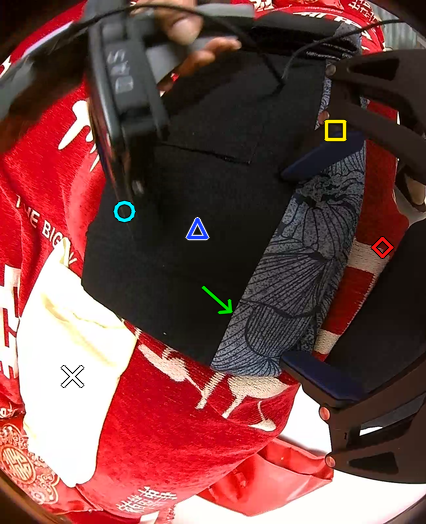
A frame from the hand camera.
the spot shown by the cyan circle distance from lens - 9.7 cm
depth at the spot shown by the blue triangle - 11.0 cm
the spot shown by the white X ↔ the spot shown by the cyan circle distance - 20.4 cm
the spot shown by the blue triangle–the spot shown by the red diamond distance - 12.0 cm
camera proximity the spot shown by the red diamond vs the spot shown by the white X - the spot shown by the red diamond
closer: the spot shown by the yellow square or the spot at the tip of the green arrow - the spot shown by the yellow square
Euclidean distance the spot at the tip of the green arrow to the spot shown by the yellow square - 9.7 cm
